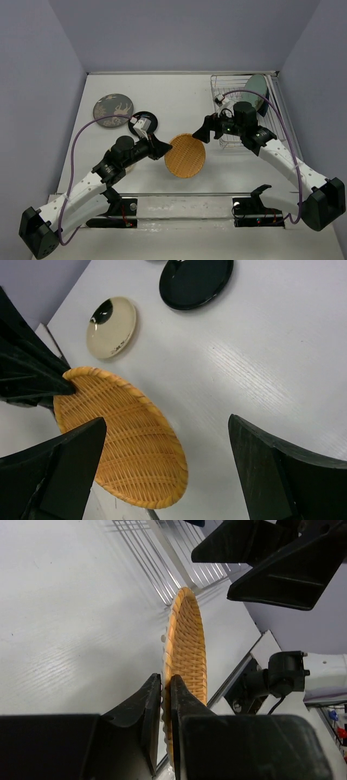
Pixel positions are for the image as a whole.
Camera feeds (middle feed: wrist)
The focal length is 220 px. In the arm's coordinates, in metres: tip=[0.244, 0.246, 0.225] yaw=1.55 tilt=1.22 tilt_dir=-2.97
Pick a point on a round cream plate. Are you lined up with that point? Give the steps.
Round cream plate: at (111, 327)
Where the gripper would land if it went straight down: (234, 439)
Offset right in the picture ~ -0.256 m
Offset up in the picture ~ 0.266 m
Picture right, in the arm's axes = (cos(yaw), sin(yaw)) = (cos(1.55), sin(1.55)) = (0.021, 1.000)
Picture up, in the arm's axes = (-sin(yaw), cos(yaw)) = (-1.000, 0.021)
Move = offset right * picture right + offset up * picture up = -0.256 * (0.021, 1.000) + 0.266 * (-1.000, 0.021) = (-0.271, -0.250) m
Goal = tip + move = (0.244, 0.246) + (-0.271, -0.250) = (-0.027, -0.004) m
Distance to move = sqrt((-0.271)**2 + (-0.250)**2) = 0.369 m
Lined up (within 0.02 m)? 0.369 >= 0.02, so no
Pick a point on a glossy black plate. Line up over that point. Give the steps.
Glossy black plate: at (197, 279)
Where the gripper would land if it went straight down: (234, 439)
Offset right in the picture ~ -0.038 m
Offset up in the picture ~ 0.296 m
Picture right, in the arm's axes = (cos(yaw), sin(yaw)) = (cos(1.55), sin(1.55)) = (0.021, 1.000)
Picture up, in the arm's axes = (-sin(yaw), cos(yaw)) = (-1.000, 0.021)
Move = offset right * picture right + offset up * picture up = -0.038 * (0.021, 1.000) + 0.296 * (-1.000, 0.021) = (-0.297, -0.032) m
Goal = tip + move = (0.244, 0.246) + (-0.297, -0.032) = (-0.053, 0.214) m
Distance to move = sqrt((-0.297)**2 + (-0.032)**2) = 0.299 m
Lined up already (within 0.02 m)? 0.299 >= 0.02, so no
